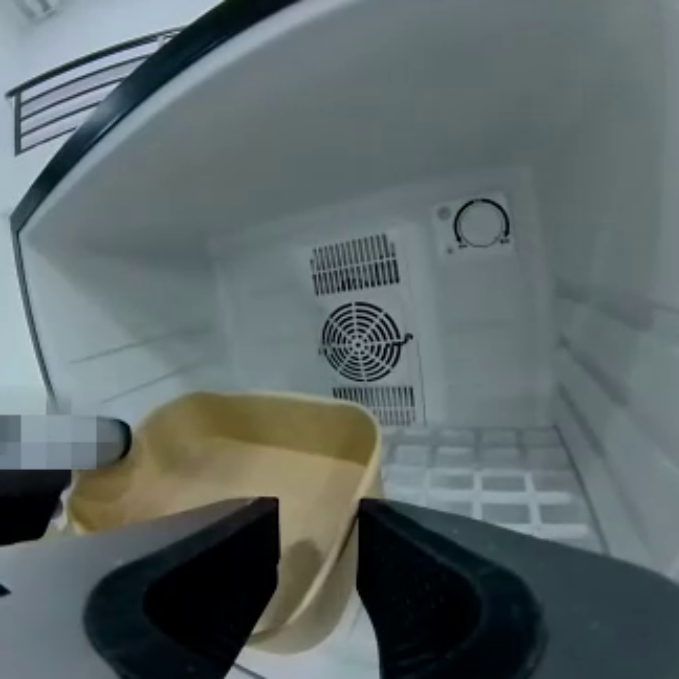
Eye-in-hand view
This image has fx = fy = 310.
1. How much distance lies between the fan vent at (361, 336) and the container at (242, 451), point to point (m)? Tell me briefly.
As the crow flies, the fan vent at (361, 336) to the container at (242, 451) is 0.167 metres.
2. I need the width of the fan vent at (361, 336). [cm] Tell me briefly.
The breadth of the fan vent at (361, 336) is about 8.0 centimetres.
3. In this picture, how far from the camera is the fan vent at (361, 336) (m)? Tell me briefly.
The distance between the lens and the fan vent at (361, 336) is 0.302 metres.
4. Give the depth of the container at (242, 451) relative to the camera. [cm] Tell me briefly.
Along the camera's viewing axis, the container at (242, 451) is 17.9 centimetres out.
